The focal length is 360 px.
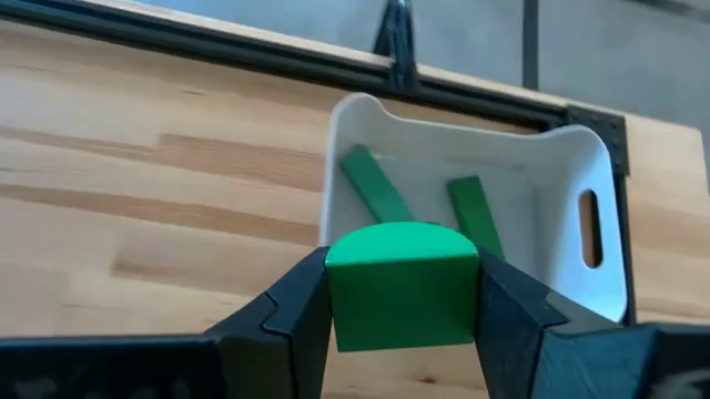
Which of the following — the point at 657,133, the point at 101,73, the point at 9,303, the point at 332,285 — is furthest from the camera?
the point at 657,133

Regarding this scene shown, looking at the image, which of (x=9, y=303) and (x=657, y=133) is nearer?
(x=9, y=303)

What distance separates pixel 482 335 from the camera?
0.086 m

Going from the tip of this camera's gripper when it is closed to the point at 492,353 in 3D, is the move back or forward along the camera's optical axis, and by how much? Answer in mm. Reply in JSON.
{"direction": "back", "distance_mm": 28}

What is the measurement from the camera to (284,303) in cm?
7.1

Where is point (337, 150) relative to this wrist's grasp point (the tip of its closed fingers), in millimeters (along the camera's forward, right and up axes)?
(173, -29, 58)

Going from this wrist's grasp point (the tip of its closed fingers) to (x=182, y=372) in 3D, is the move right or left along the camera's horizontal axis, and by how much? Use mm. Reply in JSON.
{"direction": "left", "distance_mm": 29}

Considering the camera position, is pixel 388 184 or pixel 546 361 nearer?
pixel 546 361

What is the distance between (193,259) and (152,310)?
0.044 meters

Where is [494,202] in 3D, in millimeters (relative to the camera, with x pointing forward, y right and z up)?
(316, 116, -1)

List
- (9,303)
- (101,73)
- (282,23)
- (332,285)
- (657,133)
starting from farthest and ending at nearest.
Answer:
(282,23) > (657,133) > (101,73) > (9,303) > (332,285)

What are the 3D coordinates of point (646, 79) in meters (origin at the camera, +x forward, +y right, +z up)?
(1.601, 1.277, 0.546)

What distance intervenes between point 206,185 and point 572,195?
288 mm

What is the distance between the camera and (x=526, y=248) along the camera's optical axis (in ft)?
1.016

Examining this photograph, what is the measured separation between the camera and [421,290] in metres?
0.088

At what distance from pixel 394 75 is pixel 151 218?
0.743 feet

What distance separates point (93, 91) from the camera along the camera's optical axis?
0.945 feet

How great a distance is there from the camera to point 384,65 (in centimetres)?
31.8

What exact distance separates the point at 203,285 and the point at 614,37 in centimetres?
203.7

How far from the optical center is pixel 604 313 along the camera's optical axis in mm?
237

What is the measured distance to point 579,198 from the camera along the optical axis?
277mm

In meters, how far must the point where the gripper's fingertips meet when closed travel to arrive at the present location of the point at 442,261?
0.025

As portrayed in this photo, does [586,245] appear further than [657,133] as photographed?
No

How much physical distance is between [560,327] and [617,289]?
0.725 feet

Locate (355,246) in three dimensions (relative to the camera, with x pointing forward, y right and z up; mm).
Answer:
(92, -1, -12)

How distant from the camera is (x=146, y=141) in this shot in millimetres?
285

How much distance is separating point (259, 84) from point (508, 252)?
0.258 m
